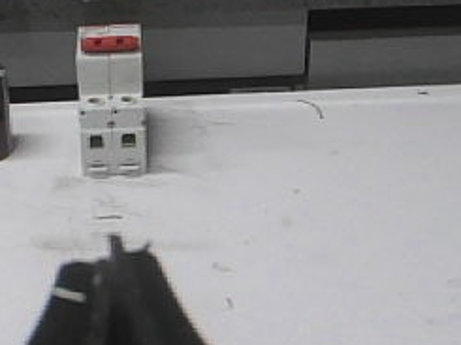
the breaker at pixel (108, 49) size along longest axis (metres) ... 0.082
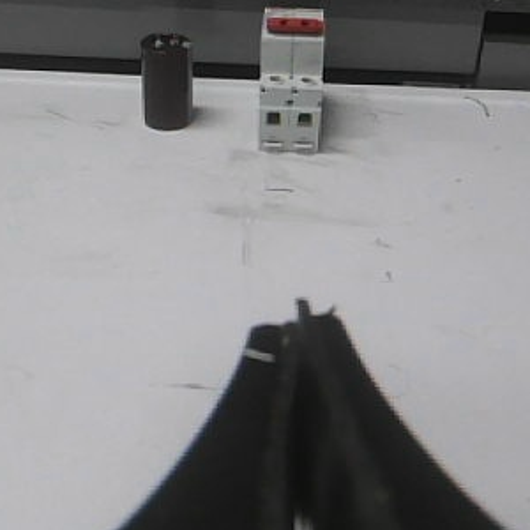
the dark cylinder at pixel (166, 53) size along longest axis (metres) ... 0.057
